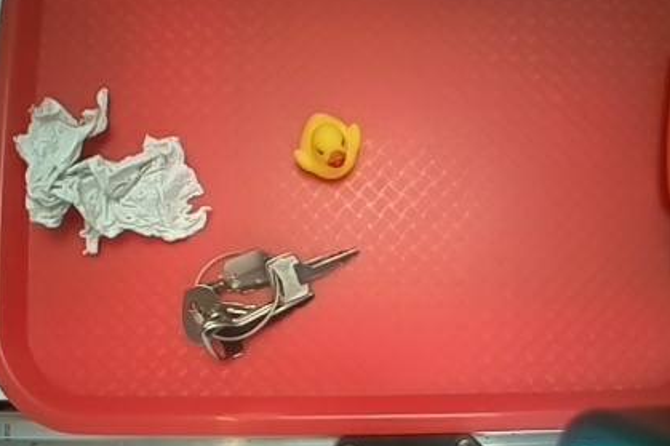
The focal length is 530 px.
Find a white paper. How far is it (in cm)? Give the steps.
Location: (104, 178)
Endpoints: (26, 184), (185, 156)
Apparent size = sqrt((185 - 26)^2 + (184 - 156)^2) = 161 px
Actual size ≈ 8.1 cm
Distance = focal length * actual size / apparent size = 530 * 8.1 / 161 = 26.7 cm
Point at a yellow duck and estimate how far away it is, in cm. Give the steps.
Location: (328, 146)
Endpoints: (318, 178), (338, 118)
Apparent size = sqrt((338 - 318)^2 + (178 - 118)^2) = 63 px
Actual size ≈ 3.2 cm
Distance = focal length * actual size / apparent size = 530 * 3.2 / 63 = 26.9 cm
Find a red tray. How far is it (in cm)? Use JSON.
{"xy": [520, 360], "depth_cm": 28.5}
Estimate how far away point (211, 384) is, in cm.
27.8
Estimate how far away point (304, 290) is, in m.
0.275
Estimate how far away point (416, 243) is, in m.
0.286
